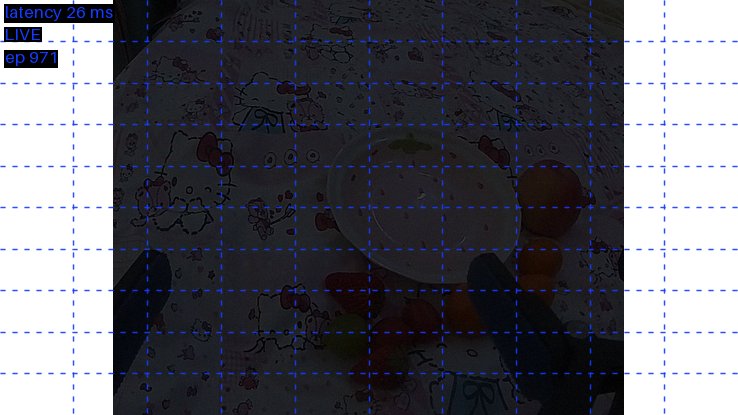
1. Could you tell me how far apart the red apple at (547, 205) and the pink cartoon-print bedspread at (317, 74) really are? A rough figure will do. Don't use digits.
Thirty-five centimetres.
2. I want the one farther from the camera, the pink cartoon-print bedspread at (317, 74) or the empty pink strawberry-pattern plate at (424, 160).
The pink cartoon-print bedspread.
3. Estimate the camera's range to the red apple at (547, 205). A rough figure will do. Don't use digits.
Thirty-three centimetres.
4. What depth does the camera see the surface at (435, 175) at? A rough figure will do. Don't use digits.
Thirty-nine centimetres.
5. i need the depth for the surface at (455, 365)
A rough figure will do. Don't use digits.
Twenty-four centimetres.
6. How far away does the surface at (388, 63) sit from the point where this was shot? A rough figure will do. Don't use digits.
Fifty-two centimetres.
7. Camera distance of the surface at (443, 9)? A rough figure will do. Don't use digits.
Seventy-one centimetres.
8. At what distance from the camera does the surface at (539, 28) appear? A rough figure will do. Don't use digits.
Seventy-two centimetres.
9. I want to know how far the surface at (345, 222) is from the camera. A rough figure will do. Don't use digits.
Thirty-one centimetres.
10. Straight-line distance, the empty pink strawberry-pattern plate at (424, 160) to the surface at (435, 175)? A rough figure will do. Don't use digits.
Two centimetres.
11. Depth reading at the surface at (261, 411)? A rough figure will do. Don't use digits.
Twenty centimetres.
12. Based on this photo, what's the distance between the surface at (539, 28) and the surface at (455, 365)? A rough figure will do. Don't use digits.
Eighty-two centimetres.
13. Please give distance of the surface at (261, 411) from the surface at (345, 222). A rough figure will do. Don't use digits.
Seventeen centimetres.
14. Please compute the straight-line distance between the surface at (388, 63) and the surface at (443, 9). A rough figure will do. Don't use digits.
Thirty-three centimetres.
